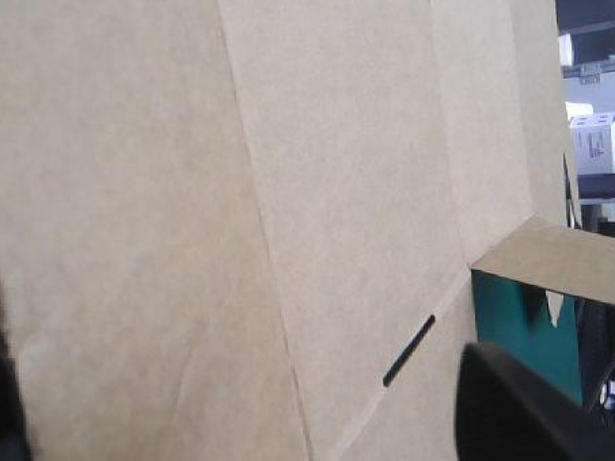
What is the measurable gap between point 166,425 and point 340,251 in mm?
86

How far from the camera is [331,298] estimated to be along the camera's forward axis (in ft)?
0.63

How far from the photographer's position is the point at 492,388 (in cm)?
10.4

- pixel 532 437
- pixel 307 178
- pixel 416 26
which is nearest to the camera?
pixel 532 437

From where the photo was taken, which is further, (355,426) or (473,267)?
(473,267)

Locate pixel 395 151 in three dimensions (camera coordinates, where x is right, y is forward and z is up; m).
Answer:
(0.031, 0.238, 0.028)

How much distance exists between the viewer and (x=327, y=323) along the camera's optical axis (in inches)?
7.50

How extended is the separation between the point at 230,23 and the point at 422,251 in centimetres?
14.0

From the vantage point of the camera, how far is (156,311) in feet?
0.40

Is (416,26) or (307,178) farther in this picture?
(416,26)

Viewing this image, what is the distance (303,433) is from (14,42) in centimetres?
12.1

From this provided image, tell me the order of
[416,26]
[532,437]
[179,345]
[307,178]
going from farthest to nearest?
[416,26], [307,178], [179,345], [532,437]

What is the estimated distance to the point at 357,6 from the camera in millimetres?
210

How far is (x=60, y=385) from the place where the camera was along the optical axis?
0.329 ft

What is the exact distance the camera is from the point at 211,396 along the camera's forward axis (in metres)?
0.14

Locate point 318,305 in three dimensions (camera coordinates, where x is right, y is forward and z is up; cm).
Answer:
(0.3, 18.5, -2.1)

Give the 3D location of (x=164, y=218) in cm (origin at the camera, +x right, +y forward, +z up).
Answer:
(-2.7, 12.5, 0.2)

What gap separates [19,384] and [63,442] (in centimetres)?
1.2

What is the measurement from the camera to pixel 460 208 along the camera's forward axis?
0.30 m

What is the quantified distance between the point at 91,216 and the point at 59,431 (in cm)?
3.4

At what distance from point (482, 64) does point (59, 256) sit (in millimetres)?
284

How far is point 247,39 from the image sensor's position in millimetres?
154

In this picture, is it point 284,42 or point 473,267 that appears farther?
point 473,267
